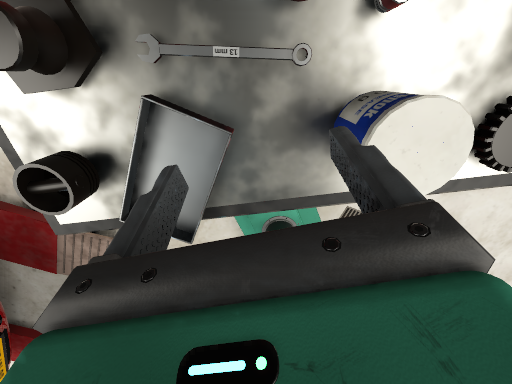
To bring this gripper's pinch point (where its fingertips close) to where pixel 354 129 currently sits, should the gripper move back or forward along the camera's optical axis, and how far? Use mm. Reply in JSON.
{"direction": "forward", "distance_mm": 108}

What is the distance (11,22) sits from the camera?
0.728 feet

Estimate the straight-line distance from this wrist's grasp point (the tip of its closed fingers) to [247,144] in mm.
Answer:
197

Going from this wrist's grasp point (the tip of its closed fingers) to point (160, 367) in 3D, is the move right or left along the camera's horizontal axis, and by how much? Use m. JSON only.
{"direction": "left", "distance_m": 0.017}

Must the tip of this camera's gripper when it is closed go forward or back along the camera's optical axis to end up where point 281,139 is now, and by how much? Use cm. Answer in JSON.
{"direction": "forward", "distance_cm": 18.6}

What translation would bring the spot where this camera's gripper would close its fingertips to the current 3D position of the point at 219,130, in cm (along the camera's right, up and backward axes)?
(-5.0, 6.7, -17.9)

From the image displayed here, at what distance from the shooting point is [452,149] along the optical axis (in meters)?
0.224

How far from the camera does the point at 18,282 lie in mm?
1826

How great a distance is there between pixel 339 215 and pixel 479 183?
117.3 centimetres

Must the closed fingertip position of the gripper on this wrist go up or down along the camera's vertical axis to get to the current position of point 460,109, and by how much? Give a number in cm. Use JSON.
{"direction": "up", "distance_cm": 5.3}

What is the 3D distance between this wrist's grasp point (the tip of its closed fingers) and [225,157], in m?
0.207

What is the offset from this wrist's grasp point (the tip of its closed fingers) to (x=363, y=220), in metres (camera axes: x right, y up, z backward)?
(0.030, -0.028, 0.089)

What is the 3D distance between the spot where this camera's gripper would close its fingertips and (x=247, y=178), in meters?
0.214

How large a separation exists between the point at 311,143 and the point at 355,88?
8.9cm

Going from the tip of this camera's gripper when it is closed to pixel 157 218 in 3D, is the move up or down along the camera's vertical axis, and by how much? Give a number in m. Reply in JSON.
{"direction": "down", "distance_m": 0.034}

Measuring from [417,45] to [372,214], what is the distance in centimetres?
33.2

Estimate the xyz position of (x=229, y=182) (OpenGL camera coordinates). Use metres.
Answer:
(-0.042, 0.015, -0.369)

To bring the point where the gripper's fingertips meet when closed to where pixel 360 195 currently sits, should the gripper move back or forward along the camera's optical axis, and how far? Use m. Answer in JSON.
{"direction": "back", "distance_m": 0.048}

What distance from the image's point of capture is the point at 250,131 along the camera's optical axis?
333 millimetres

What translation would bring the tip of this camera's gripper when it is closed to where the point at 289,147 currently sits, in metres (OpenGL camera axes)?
(0.051, 0.045, -0.191)
